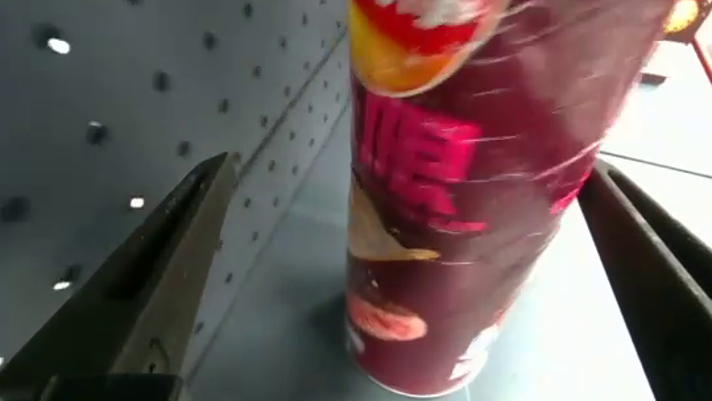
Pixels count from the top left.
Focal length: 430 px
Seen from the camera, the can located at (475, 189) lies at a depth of 9.4 centimetres.
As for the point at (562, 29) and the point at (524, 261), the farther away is the point at (524, 261).
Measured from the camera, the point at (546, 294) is 21.6 centimetres away.
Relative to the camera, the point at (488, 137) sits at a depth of 8.5 centimetres.
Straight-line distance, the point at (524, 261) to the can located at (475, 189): 3.4 centimetres.
